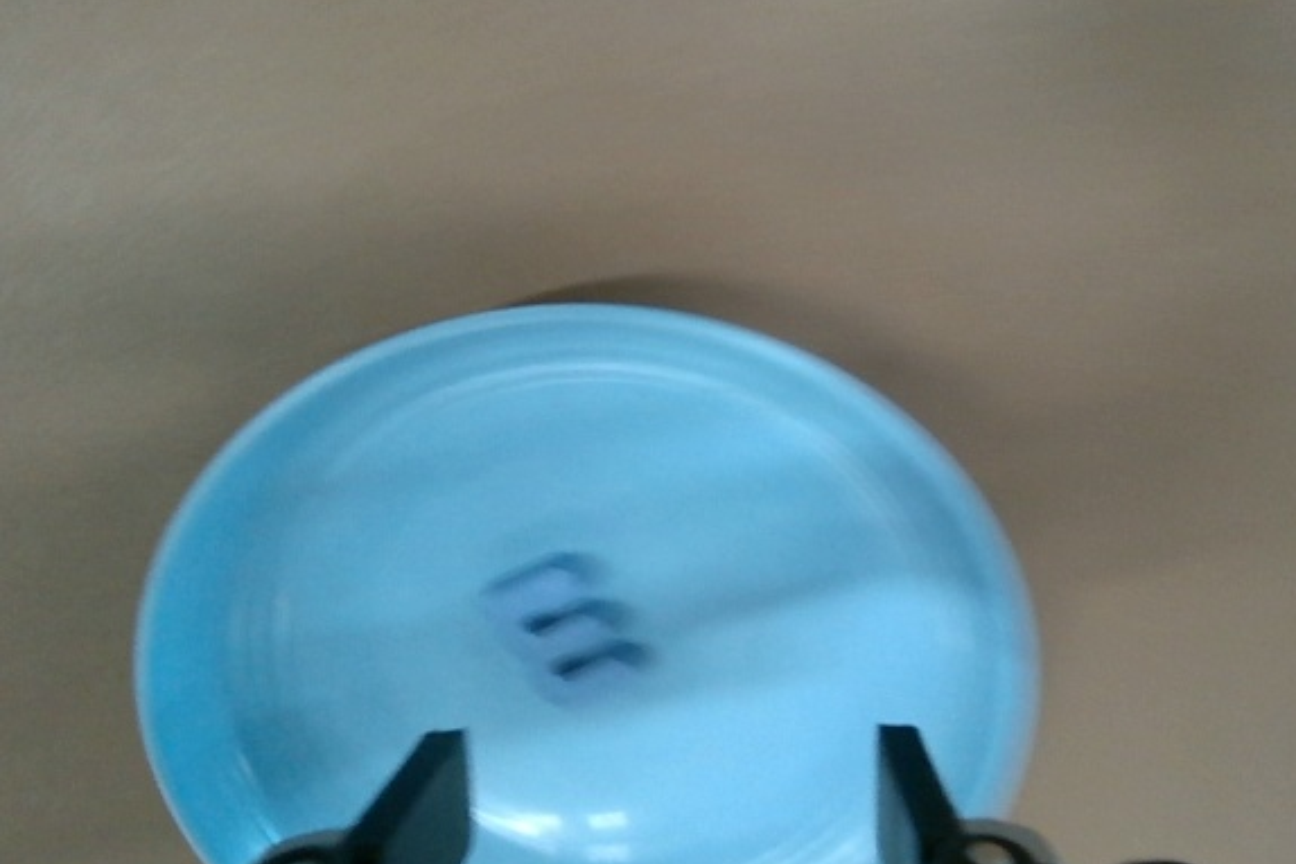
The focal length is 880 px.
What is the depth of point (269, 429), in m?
0.18
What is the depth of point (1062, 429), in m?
0.21
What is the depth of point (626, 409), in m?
0.20
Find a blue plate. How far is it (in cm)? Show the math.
Position in the image: (628, 544)
Edges: (141, 632), (1030, 632)
Size in pixels = 1030 - 141 = 889 px
Physical size: about 19.5 cm
Distance = focal length * physical size / size in pixels = 880 * 19.5 / 889 = 19.3 cm
